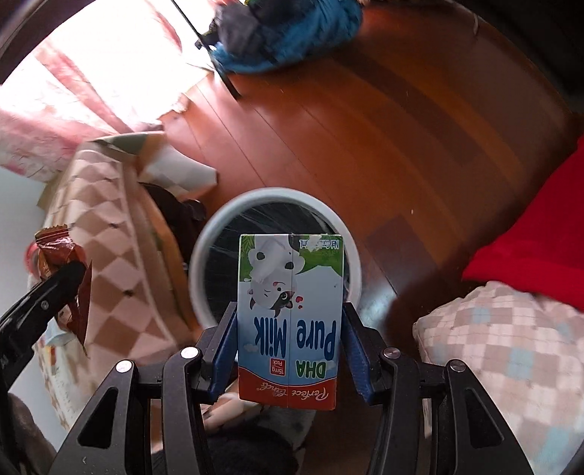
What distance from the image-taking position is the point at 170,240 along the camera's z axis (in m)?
0.417

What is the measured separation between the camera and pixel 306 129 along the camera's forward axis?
2.131 ft

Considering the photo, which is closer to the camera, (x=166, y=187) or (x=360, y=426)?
(x=360, y=426)

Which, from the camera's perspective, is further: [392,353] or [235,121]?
[235,121]

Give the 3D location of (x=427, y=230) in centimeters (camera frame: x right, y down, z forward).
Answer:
(33.1, -2.0, 49.8)

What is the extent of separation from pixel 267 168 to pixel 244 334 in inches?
24.11

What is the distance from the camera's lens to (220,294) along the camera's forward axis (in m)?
0.373

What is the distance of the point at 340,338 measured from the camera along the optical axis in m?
0.095

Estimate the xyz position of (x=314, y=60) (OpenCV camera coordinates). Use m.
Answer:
(0.088, -0.694, 0.712)

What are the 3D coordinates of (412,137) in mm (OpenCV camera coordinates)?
(342, -288, 551)

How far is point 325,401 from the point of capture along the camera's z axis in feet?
0.290

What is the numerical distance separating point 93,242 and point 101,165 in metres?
0.197

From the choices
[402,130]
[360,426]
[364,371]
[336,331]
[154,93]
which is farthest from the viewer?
[154,93]

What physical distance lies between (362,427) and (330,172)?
692 millimetres

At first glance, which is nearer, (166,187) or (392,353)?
(392,353)

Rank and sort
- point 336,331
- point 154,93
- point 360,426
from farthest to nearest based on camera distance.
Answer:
point 154,93
point 360,426
point 336,331

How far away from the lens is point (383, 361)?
71 millimetres

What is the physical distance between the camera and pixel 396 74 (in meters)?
0.604

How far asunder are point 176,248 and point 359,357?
0.430m

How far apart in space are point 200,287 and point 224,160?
0.510 metres

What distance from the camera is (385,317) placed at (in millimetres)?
489

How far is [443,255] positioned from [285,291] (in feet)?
1.726

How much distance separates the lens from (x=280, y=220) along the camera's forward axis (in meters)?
0.384
